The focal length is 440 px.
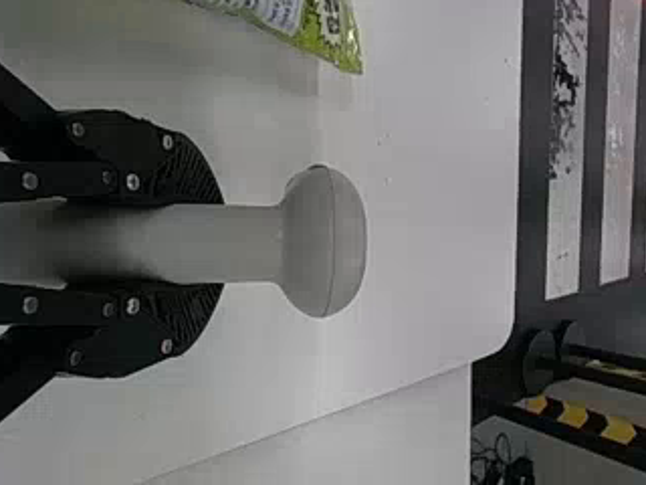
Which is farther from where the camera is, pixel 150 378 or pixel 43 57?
pixel 150 378

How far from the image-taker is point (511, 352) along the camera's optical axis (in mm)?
1957

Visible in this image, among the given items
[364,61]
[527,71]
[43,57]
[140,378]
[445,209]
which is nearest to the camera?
[43,57]

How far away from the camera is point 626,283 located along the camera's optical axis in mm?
2890

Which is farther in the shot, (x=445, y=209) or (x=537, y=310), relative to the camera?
(x=537, y=310)

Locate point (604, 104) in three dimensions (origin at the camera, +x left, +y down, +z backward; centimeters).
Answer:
(-168.8, -83.1, -248.1)

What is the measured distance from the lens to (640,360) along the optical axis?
2.028 meters

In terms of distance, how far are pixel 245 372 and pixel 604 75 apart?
2.972 metres

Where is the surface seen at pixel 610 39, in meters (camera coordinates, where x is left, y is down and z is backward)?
(-1.733, -1.226, -2.486)

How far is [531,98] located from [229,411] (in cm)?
209.7

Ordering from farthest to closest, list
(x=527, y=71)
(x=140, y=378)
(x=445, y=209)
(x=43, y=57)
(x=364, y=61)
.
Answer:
(x=527, y=71) > (x=445, y=209) > (x=364, y=61) > (x=140, y=378) > (x=43, y=57)

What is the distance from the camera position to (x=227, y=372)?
28.3 centimetres

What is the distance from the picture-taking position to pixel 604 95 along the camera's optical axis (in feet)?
8.118

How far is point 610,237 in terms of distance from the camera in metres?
2.642

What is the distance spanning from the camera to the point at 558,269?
7.232 feet

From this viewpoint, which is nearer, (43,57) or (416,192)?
(43,57)

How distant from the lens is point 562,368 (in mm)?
1941

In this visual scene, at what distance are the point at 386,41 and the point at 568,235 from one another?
2.302m

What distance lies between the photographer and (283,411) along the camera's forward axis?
0.312 meters

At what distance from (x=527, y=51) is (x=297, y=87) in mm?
2009

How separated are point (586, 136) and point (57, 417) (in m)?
2.747

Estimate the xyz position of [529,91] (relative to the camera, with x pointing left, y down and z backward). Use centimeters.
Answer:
(-95.0, -69.2, -193.1)

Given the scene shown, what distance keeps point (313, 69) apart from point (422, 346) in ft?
0.838
